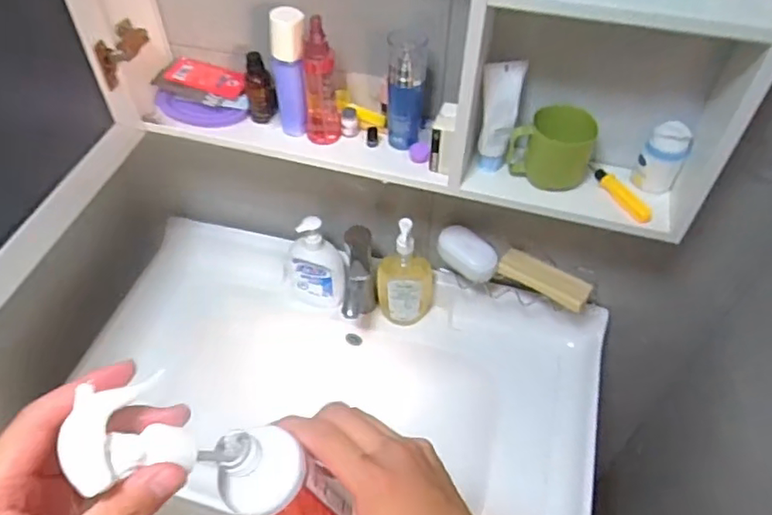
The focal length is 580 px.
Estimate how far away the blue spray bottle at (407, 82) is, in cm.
73.7
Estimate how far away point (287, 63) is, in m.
0.741
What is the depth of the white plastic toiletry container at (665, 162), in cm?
69.4
